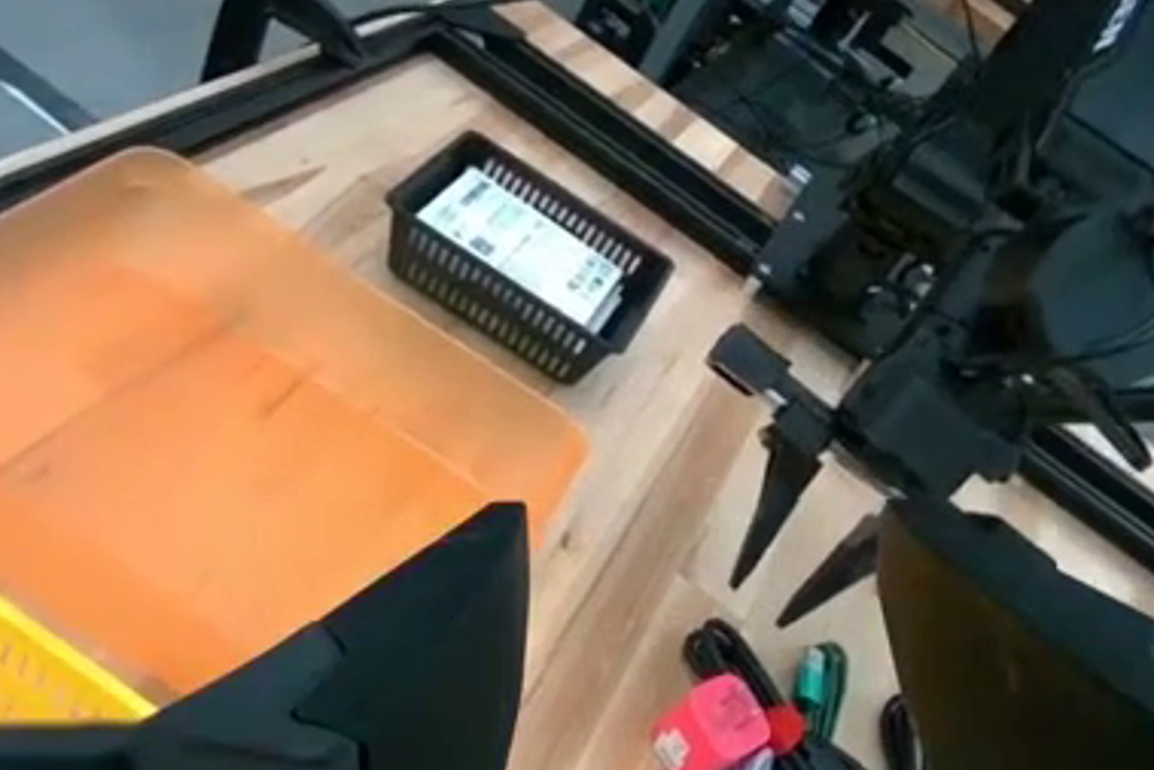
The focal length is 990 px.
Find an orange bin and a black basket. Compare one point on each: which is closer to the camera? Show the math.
Orange bin: pixel (120, 391), depth ≈ 44.0 cm
Black basket: pixel (430, 263), depth ≈ 55.8 cm
Compare the depths: 44.0 < 55.8
Closer to the camera: orange bin
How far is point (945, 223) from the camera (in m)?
0.661
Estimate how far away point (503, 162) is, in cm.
62.6
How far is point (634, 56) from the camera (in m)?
2.584
